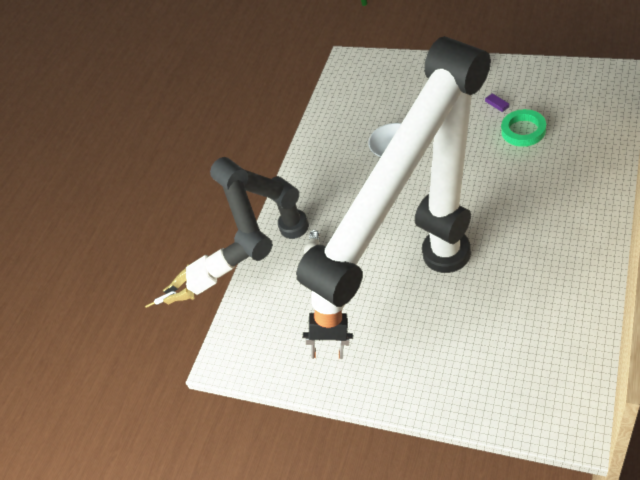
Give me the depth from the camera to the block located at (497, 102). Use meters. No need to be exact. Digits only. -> 2.1
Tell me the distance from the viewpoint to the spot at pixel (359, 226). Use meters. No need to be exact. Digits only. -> 1.4
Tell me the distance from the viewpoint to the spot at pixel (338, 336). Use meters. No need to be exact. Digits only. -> 1.5
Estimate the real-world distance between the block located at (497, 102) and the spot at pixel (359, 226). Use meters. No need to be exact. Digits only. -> 0.8
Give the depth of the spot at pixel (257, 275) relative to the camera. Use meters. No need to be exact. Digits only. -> 1.9
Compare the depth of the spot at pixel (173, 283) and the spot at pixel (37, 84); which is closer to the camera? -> spot at pixel (173, 283)
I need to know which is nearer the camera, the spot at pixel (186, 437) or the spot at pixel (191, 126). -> spot at pixel (186, 437)
